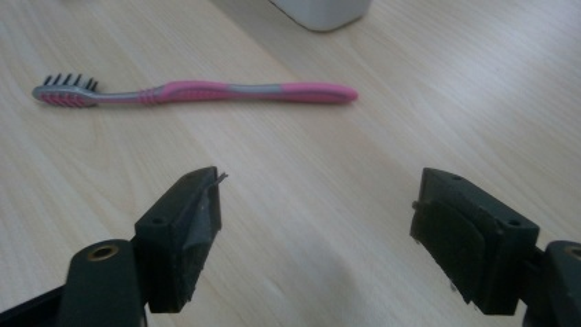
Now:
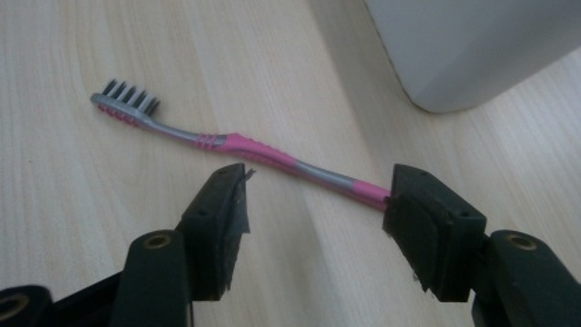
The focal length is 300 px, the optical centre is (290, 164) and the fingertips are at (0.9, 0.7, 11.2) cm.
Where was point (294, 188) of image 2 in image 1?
[235, 110]
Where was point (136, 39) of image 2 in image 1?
[61, 48]
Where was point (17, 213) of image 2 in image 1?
out of view
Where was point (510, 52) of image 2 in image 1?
out of view
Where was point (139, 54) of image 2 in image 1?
[67, 57]
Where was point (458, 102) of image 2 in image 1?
[343, 17]
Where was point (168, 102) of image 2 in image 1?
[105, 83]
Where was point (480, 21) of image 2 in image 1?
out of view
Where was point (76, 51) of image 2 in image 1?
[7, 70]
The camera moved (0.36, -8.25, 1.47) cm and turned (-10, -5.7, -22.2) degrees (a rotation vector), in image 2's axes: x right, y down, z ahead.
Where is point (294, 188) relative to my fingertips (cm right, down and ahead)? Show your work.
Match in image 1: (235, 110)
Lens distortion: small
Without the rotation = (235, 110) rotated by (10, 5.7, 22.2) degrees = (298, 44)
Disparity in y = 44 - 188 = -144 px
Pixels from centre = 44 - 164 = -120 px
Depth = (focal length * move down - pixels from centre * move ahead) / disparity = (300 * (-8.25) - (-120) * 1.47) / (-144) = (-2475 - (-176.4)) / (-144) = -2298.6 / (-144) = 16.0 cm
Right of the camera = (x - centre x) * depth / focal length = (294 - 290) * 16.0 / 300 = 0.2 cm
Down from the camera = (y - centre y) * depth / focal length = (188 - 164) * 16.0 / 300 = 1.3 cm
Offset = (right, down, depth) - fingertips = (0.2, 1.3, 16.0) - (0.9, 0.7, 11.2) = (-0.7, 0.6, 4.8) cm
Between the fingers? no
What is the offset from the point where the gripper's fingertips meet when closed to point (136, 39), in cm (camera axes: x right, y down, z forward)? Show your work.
Match in image 1: (61, 48)
Lens distortion: small
Without the rotation = (61, 48) rotated by (10, 5.7, 22.2) degrees = (154, -86)
Disparity in y = -86 - 39 = -125 px
Pixels from centre = -86 - 164 = -250 px
Depth = (focal length * move down - pixels from centre * move ahead) / disparity = (300 * (-8.25) - (-250) * 1.47) / (-125) = (-2475 - (-367.5)) / (-125) = -2107.5 / (-125) = 16.9 cm
Right of the camera ~ -8.8 cm
Down from the camera ~ -7.2 cm
Offset = (right, down, depth) - fingertips = (-8.8, -7.2, 16.9) - (0.9, 0.7, 11.2) = (-9.7, -7.9, 5.7) cm
Between the fingers? no
